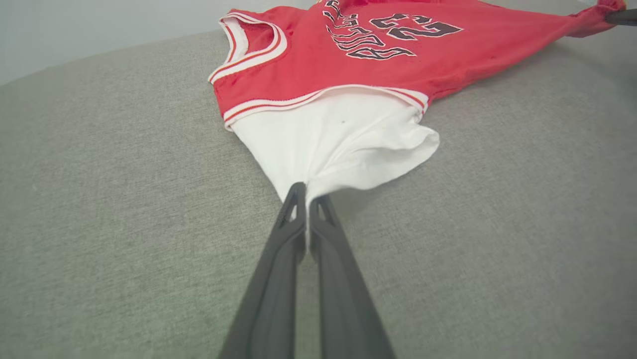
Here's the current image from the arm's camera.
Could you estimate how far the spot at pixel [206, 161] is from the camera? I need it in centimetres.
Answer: About 18 centimetres
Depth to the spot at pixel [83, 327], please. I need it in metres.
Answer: About 0.13 metres
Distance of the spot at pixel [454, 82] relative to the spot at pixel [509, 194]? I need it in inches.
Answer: About 5 inches
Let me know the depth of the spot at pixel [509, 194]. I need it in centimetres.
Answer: About 17 centimetres
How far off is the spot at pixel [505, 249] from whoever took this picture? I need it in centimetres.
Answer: About 15 centimetres
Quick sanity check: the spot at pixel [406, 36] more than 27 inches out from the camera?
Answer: No
